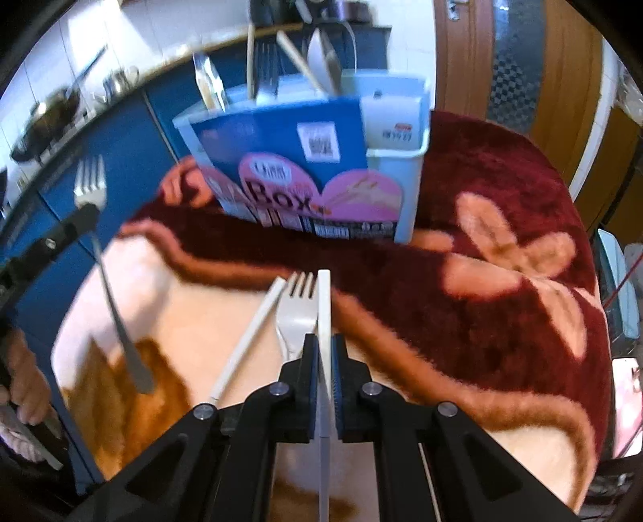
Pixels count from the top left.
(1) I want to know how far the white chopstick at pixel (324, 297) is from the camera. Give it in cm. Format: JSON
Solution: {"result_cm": 12.8}
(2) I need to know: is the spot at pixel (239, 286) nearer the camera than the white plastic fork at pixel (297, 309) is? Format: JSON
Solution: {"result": false}
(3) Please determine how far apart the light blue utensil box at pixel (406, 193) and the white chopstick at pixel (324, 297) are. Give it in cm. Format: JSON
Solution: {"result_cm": 8.2}
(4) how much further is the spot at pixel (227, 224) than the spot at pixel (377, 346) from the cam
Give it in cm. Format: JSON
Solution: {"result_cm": 8.2}
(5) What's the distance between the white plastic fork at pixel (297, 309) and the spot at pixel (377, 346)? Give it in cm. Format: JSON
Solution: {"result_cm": 5.2}
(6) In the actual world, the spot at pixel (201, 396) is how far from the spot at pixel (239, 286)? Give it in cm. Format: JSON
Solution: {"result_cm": 8.3}
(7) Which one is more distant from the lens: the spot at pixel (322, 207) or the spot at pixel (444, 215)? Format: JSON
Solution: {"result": "spot at pixel (444, 215)"}
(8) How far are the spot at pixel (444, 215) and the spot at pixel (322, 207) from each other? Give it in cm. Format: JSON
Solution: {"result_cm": 11.5}
